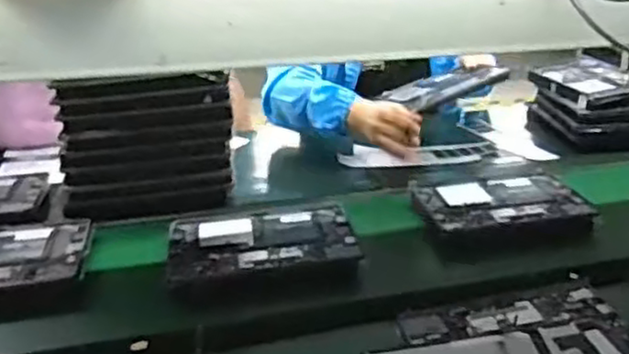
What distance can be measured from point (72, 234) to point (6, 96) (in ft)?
1.341

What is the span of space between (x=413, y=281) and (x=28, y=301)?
0.496m

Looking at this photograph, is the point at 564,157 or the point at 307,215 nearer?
the point at 307,215

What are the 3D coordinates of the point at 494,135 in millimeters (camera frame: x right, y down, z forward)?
(406, -94, 1530)

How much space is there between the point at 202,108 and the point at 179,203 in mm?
167

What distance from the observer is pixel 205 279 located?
2.957 ft

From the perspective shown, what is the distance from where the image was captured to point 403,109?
3.788 ft

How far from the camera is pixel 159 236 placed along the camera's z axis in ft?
3.370

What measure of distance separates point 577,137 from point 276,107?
0.581 m

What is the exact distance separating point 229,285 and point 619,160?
2.642 feet

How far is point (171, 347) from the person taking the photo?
0.823m

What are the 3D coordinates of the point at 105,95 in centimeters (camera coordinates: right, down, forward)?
(-30.6, -12.3, 106.6)

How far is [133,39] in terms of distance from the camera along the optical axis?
36.8 cm

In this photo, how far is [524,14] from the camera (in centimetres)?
40.1

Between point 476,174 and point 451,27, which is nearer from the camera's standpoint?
point 451,27

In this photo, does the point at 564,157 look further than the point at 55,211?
Yes

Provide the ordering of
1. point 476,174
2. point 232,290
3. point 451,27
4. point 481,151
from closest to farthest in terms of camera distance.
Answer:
point 451,27, point 232,290, point 476,174, point 481,151

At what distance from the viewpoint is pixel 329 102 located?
1.254m

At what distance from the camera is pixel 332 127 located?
48.46 inches

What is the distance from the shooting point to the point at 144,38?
14.49 inches

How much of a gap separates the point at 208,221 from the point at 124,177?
17.3 centimetres

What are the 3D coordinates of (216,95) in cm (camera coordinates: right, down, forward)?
(-14.6, -12.6, 108.1)

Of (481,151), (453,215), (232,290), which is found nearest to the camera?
(232,290)
